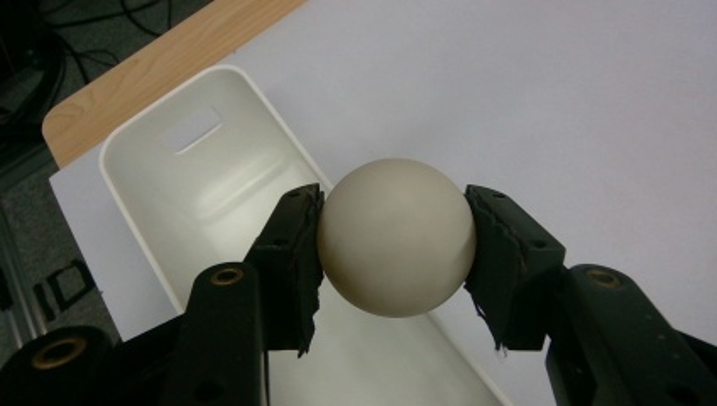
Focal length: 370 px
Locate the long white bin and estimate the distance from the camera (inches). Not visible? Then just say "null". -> <171, 180>, 10.1 inches
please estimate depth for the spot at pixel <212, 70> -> Maybe 8.5 inches.
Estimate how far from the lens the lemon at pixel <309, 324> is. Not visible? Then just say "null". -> null
